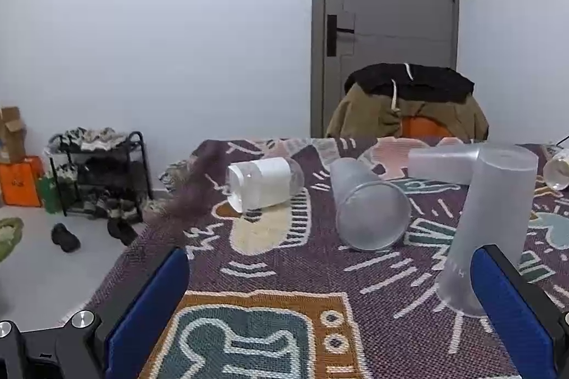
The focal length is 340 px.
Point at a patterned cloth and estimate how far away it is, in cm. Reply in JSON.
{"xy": [304, 355], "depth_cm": 23.5}
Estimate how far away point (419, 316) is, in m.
0.277
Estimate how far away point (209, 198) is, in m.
0.484
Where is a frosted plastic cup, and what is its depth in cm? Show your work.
Pixel: (372, 208)
Opposite edges: (335, 207), (406, 198)
Size in pixels = √((406 - 335)² + (207 - 198)²) = 72 px
Actual size ≈ 8.2 cm
Distance from the camera = focal length · actual size / size in pixels = 340 · 8.2 / 72 = 38.7 cm
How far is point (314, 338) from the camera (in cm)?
25.3
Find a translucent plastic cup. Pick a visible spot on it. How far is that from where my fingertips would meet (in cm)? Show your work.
Where the fingertips would meet: pixel (327, 235), depth ≈ 13.1 cm
Translucent plastic cup: pixel (445, 164), depth ≈ 56.3 cm
Forward = object depth - fingertip depth = 56.3 - 13.1 = 43.2 cm
Right of the fingertips ≈ 20.4 cm
Down from the fingertips ≈ -0.6 cm
Total distance = √(forward² + right² + down²) = √(43.2² + 20.4² + (-0.6)²) = 47.8 cm
